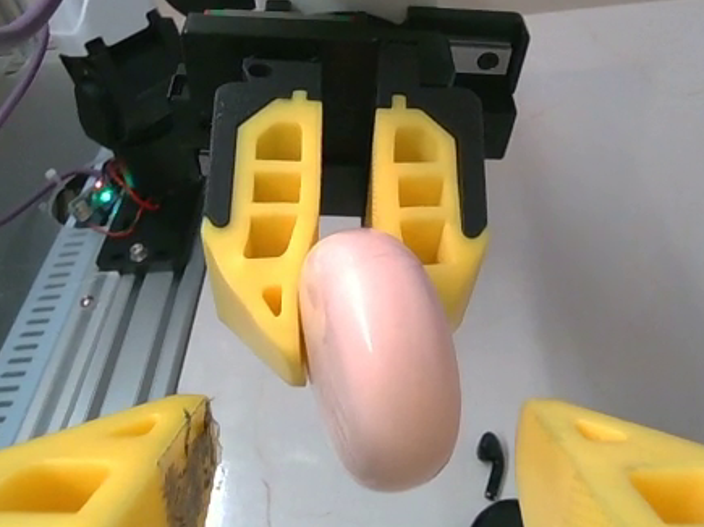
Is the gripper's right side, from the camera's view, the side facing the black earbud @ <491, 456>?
Yes
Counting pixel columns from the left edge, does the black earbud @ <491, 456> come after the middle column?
Yes
